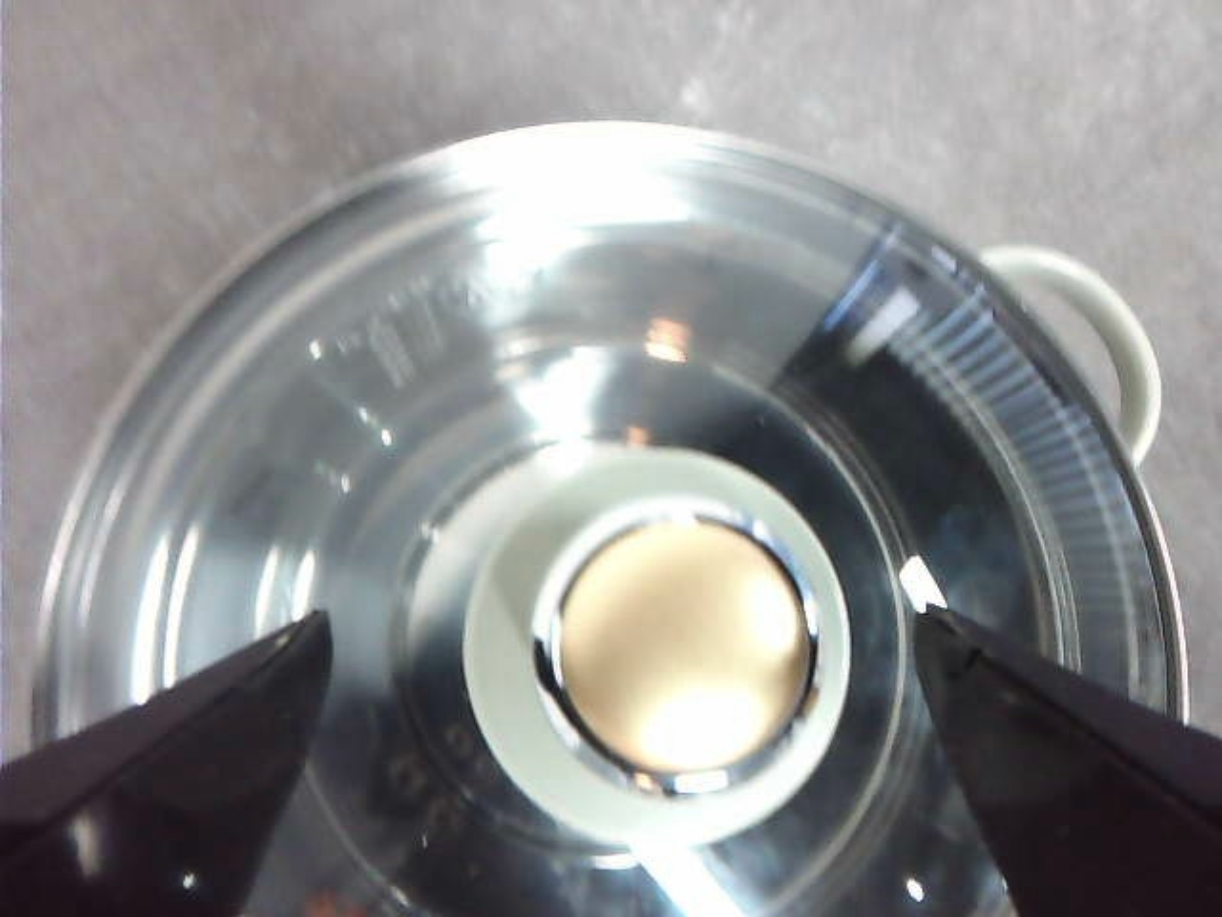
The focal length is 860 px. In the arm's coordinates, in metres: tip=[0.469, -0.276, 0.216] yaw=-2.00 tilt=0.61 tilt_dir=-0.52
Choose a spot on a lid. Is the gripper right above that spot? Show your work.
Lid: pixel (715, 524)
Spot straight below the gripper: (623, 635)
Error right in the picture ≈ 0.015 m
Error up in the picture ≈ 0.018 m
Picture right, in the arm's axes = (cos(yaw), sin(yaw)) = (cos(-2.00), sin(-2.00)) = (-0.416, -0.909)
Picture up, in the arm's axes = (-sin(yaw), cos(yaw)) = (0.909, -0.416)
Move = error right × picture right + error up × picture up = 0.015 × (-0.416, -0.909) + 0.018 × (0.909, -0.416) = (0.010, -0.021) m
Target = tip + move = (0.469, -0.276) + (0.010, -0.021) = (0.479, -0.297) m
Length of the move = √(0.010² + (-0.021)²) = 0.023 m
Lined up (within 0.02 m)? 0.023 ≥ 0.02, so no
